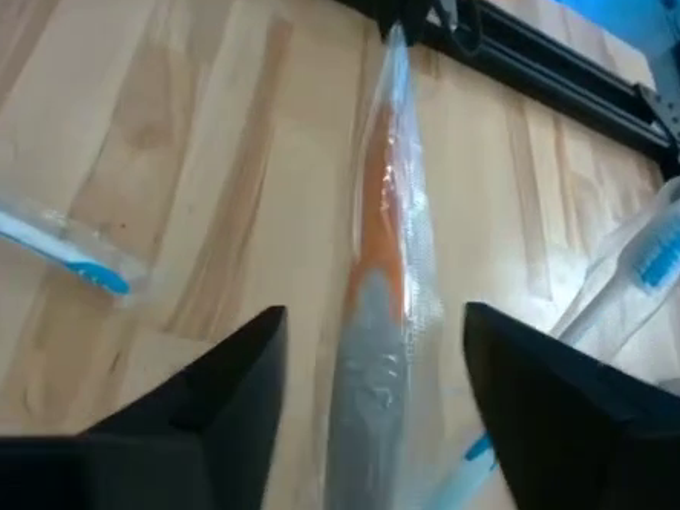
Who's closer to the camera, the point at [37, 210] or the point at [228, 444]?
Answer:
point at [228, 444]
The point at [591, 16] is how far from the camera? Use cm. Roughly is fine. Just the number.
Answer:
262
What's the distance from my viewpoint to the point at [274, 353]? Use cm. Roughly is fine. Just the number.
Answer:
9
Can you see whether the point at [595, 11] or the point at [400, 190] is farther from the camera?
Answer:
point at [595, 11]
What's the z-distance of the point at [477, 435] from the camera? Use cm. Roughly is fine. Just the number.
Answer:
28
